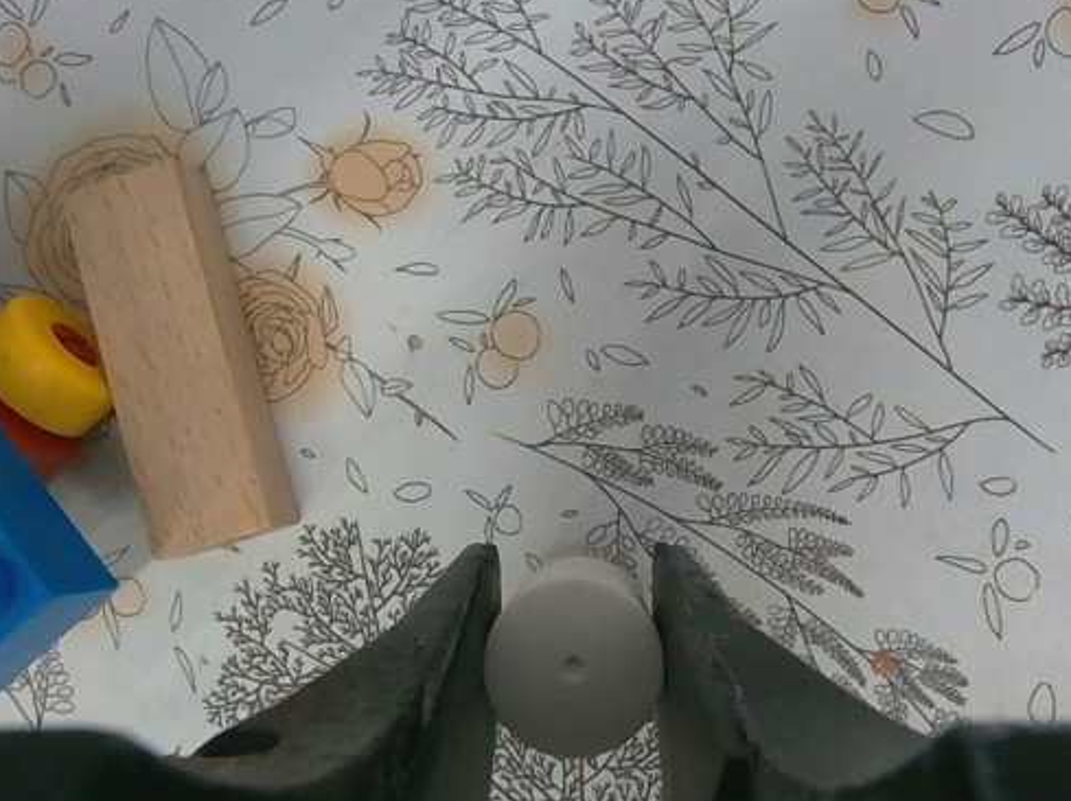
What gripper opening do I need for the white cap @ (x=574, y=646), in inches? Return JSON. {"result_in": 0.9}
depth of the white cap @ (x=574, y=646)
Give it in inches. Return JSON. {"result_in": 4.8}
